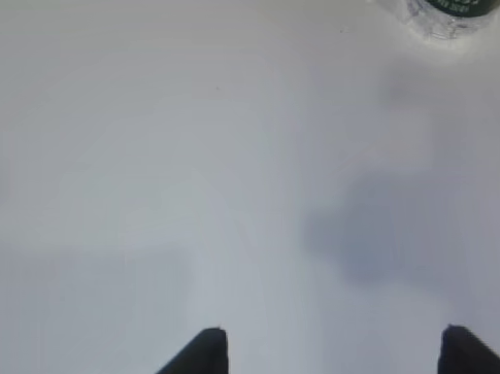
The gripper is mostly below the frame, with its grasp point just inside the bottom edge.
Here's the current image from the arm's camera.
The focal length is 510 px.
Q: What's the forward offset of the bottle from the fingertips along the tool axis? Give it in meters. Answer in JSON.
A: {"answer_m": 0.228}
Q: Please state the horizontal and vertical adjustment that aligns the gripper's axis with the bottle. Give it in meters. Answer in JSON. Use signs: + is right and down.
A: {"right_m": 0.070, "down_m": -0.081}
